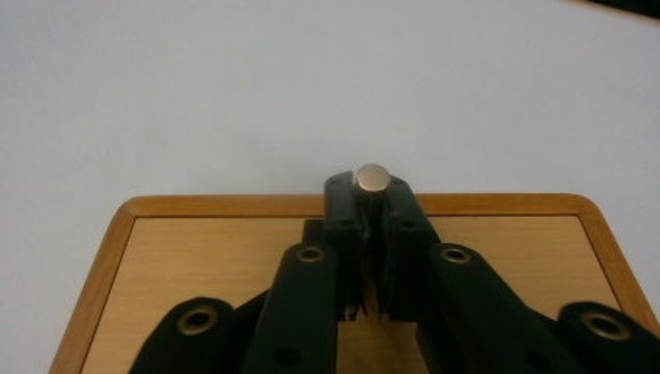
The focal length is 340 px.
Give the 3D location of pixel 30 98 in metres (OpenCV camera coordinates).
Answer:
(-0.168, -0.049, 0.189)

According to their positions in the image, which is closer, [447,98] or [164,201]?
[164,201]

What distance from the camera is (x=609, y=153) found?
16.4cm

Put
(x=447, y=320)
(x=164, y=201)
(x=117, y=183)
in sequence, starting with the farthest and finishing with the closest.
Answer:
(x=117, y=183), (x=164, y=201), (x=447, y=320)

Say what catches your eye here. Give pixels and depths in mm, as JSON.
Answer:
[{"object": "counter", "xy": [234, 94], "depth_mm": 191}, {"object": "small metal peg", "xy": [372, 179], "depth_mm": 89}, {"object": "satin-varnished wooden tray", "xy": [193, 257], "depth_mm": 92}]

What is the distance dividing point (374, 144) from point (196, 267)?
106 millimetres

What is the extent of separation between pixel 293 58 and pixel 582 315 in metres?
0.195

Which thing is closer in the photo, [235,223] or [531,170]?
[235,223]

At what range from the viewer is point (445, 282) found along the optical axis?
63mm

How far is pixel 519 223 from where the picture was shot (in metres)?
0.097

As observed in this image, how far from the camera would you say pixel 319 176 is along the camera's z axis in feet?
0.516

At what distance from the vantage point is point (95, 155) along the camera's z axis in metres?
0.165

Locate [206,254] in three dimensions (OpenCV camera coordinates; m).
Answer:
(-0.034, 0.019, 0.092)

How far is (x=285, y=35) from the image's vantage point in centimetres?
22.6

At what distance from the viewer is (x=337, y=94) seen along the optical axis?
0.625ft

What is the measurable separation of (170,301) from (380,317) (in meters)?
0.053

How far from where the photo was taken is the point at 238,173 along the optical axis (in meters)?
0.158

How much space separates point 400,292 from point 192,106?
0.158 meters
